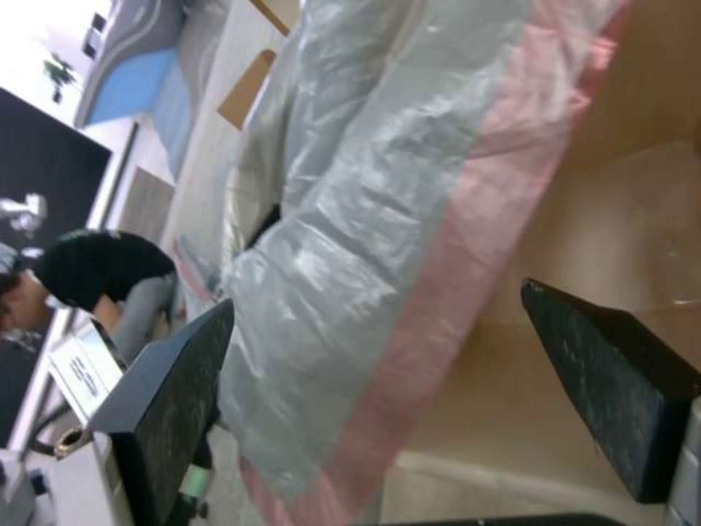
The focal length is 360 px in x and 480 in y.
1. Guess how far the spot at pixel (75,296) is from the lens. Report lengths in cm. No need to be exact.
About 147 cm.
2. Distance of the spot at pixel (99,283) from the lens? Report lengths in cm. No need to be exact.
Around 152 cm.
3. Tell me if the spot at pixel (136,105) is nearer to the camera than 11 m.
yep
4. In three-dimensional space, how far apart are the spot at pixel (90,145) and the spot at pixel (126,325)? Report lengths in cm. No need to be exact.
They're about 408 cm apart.
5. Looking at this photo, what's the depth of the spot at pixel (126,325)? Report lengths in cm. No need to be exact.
Depth: 151 cm.
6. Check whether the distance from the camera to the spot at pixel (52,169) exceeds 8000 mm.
nope
